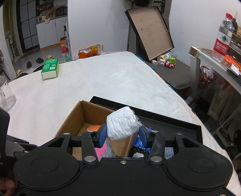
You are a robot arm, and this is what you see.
**Which of the surface at (x=131, y=51) or the white crumpled ball at (x=122, y=124) is the shorter distance from the camera?**
the white crumpled ball at (x=122, y=124)

**the depth at the shallow black tray at (x=170, y=122)?**
33.2 centimetres

**The surface at (x=33, y=118) is less than 60 centimetres from camera, true?**
yes

**For this image, determine the depth of the surface at (x=50, y=114).**
33.7 centimetres

**How far is the surface at (x=143, y=94) from me, looking through this camera?**
43.3 centimetres

**The surface at (x=211, y=76) — depth?**
54.9 centimetres

**Which would the camera see as farther away: the surface at (x=194, y=17) or the surface at (x=192, y=117)?**
the surface at (x=194, y=17)

